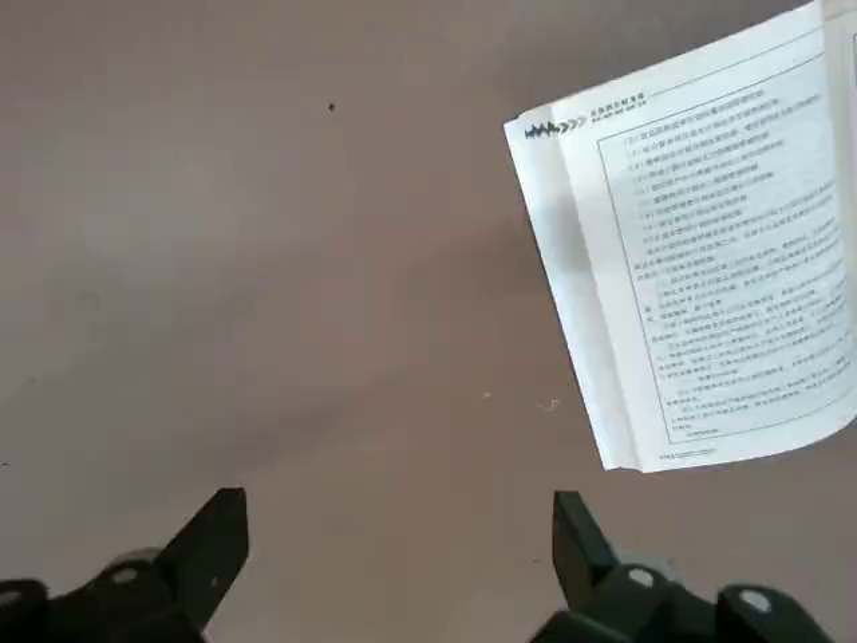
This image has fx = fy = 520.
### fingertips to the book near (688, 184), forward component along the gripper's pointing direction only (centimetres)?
12.2 cm

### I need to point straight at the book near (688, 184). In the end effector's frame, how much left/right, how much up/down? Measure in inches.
5.4 in right / 4.3 in up

